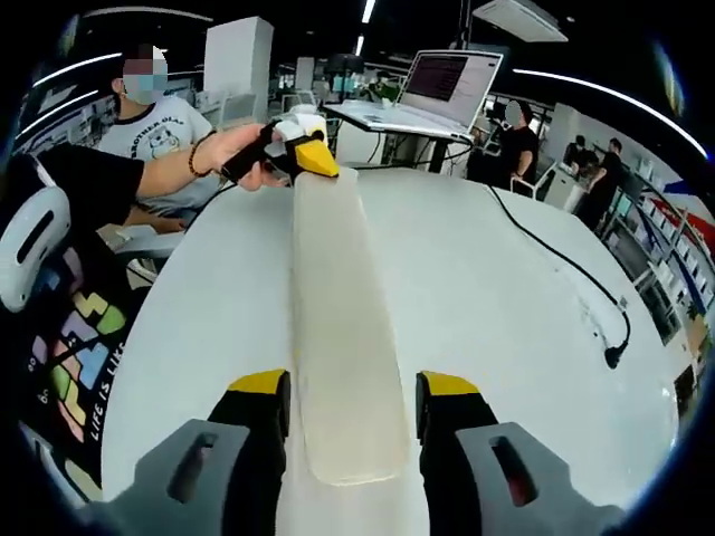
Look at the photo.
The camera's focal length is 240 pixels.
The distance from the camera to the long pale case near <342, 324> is 11 centimeters.
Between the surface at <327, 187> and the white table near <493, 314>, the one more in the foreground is the surface at <327, 187>.
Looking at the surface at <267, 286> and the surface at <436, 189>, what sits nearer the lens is the surface at <267, 286>.
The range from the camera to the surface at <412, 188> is 43 centimeters.
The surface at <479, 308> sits 22 centimeters from the camera.
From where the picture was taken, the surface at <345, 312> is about 12 centimeters away.
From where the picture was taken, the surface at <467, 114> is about 40 centimeters away.
